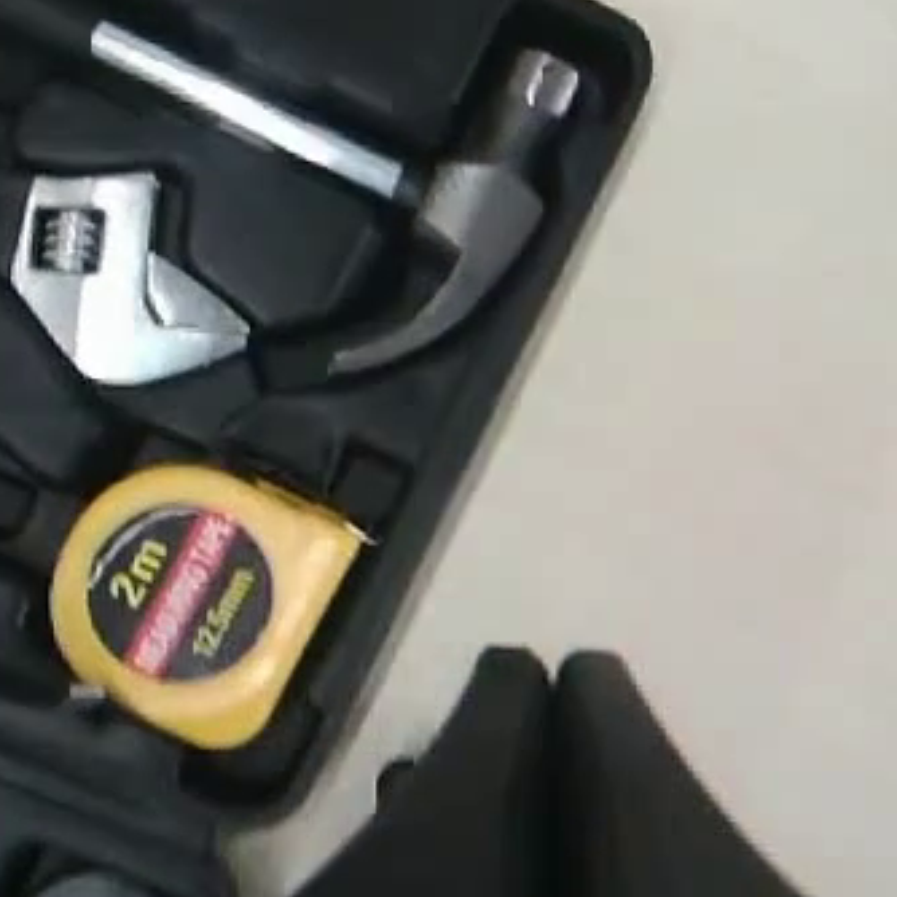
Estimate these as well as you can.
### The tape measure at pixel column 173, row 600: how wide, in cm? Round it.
Somewhere near 5 centimetres.

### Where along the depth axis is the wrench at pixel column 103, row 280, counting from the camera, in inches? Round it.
Depth: 11 inches.

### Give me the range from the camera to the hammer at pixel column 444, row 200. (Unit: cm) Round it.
Roughly 31 centimetres.

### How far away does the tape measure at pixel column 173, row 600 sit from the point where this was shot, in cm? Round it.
About 28 centimetres.

